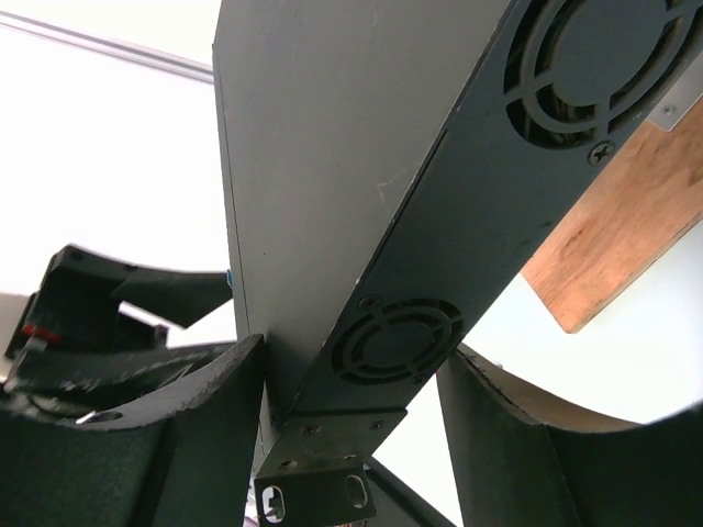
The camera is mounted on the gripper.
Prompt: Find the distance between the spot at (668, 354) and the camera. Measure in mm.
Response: The spot at (668, 354) sits about 320 millimeters away.

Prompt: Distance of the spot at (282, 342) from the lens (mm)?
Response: Roughly 141 millimeters from the viewpoint.

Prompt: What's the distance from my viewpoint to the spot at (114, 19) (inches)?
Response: The spot at (114, 19) sits about 31 inches away.

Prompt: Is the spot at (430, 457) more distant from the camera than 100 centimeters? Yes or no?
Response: no

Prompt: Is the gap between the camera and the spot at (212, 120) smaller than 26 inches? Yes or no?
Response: no

